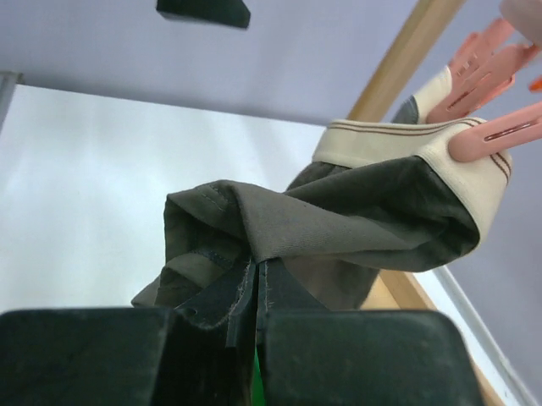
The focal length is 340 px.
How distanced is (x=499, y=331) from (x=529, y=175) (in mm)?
267

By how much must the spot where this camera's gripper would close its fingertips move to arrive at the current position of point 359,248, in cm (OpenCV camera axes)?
(4.4, 0.0, 0.2)

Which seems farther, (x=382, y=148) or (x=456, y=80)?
(x=456, y=80)

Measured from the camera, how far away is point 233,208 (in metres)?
0.135

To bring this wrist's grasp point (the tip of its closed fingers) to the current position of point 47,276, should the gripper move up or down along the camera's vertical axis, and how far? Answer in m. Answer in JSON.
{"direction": "down", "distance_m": 0.063}

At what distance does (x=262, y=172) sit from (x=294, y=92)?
0.258m

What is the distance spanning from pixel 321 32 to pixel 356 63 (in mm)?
130

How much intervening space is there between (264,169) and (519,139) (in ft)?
1.730

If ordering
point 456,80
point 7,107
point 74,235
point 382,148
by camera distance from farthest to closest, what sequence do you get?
point 7,107, point 74,235, point 456,80, point 382,148

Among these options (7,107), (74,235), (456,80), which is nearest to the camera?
(456,80)

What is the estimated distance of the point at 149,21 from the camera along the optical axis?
1.935ft

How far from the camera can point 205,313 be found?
0.073m

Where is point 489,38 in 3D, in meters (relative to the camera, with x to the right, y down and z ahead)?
(0.128, -0.099, 0.195)

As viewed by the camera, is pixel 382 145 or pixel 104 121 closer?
pixel 382 145

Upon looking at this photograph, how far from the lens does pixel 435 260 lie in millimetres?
171

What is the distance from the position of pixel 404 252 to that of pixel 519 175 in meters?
0.510

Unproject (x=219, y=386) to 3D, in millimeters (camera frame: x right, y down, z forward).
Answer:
(-9, 31, 57)

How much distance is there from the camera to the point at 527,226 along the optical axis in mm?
532

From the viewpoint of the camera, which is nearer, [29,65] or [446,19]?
[446,19]

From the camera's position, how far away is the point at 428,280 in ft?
2.036

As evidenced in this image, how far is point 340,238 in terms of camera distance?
143 mm

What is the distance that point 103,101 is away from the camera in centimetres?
63.1

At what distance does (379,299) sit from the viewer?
0.529 m

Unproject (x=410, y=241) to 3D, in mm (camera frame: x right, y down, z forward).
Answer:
(68, 18, 164)

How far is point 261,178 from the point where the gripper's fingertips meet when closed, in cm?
49.6

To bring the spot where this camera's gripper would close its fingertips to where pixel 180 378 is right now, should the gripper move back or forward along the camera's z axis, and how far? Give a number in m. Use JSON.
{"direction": "back", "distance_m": 0.113}

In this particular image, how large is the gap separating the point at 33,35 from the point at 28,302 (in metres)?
0.458
